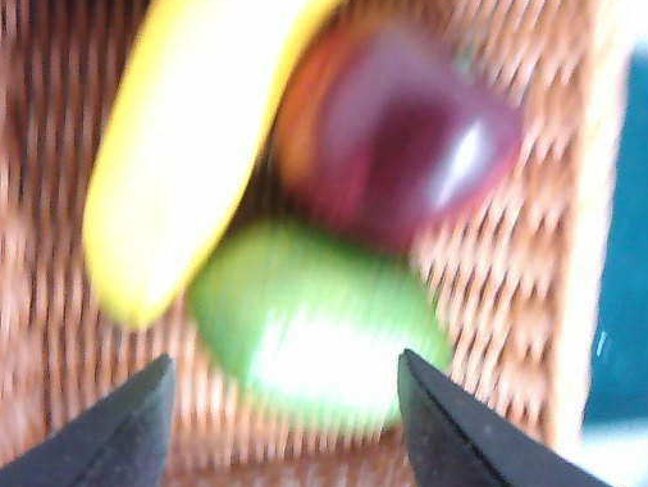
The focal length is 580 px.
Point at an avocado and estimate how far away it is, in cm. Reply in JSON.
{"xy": [318, 326], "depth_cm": 16.1}
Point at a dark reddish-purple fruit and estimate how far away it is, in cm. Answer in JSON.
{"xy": [406, 132], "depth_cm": 14.1}
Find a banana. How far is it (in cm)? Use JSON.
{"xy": [200, 87], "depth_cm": 13.9}
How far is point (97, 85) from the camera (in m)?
0.180
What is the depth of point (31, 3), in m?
0.171
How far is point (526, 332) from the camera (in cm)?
17.9
